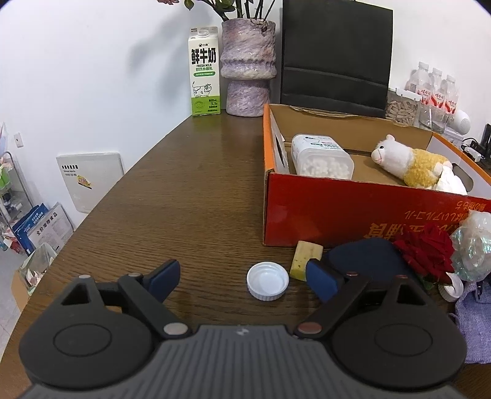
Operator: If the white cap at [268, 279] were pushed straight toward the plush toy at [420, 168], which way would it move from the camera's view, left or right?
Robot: Right
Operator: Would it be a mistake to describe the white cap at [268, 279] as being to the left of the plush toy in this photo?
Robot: No
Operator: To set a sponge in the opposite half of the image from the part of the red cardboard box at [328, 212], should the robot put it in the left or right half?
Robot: Left
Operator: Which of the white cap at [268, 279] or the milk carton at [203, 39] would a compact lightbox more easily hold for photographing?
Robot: The white cap
